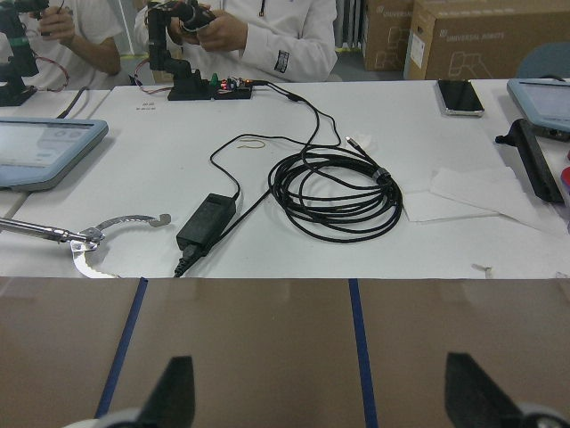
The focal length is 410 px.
The estimated depth of point (28, 241) from the camera is 63.2cm.
Of point (347, 356) and point (109, 196), the camera is closer to point (347, 356).
The estimated depth of point (493, 86) from the camera is 96.7cm.
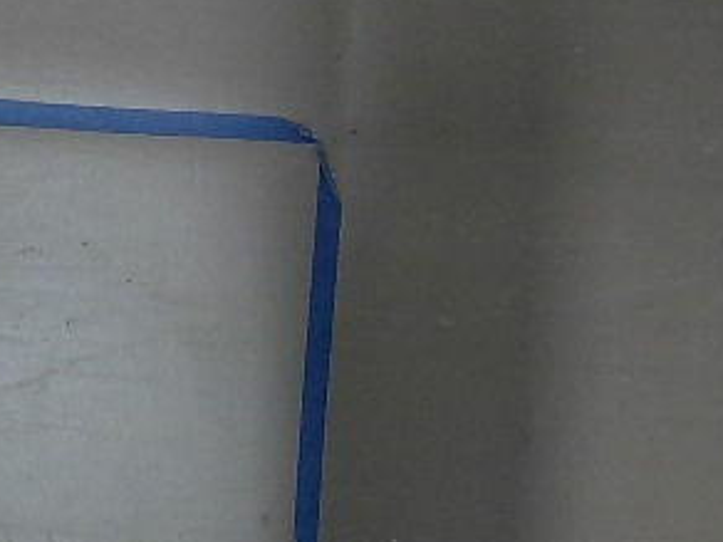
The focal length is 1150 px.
The estimated depth of point (169, 434) from the camera is 47.0cm.
The estimated depth of point (313, 486) from the camera is 47.9cm.
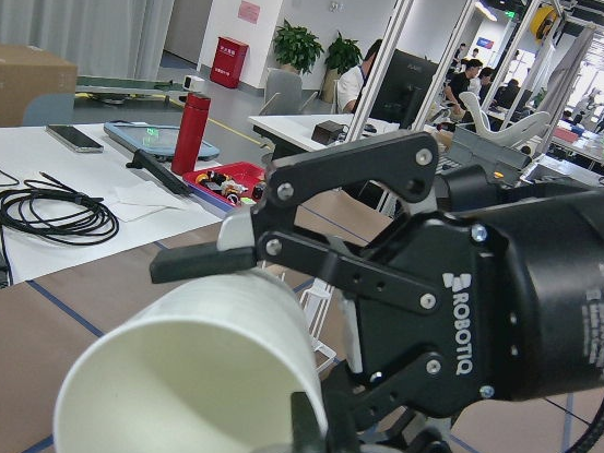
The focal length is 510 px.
The estimated depth of point (523, 405) from the camera is 80.5cm.
The estimated depth of point (517, 231) from the camera is 17.6cm.
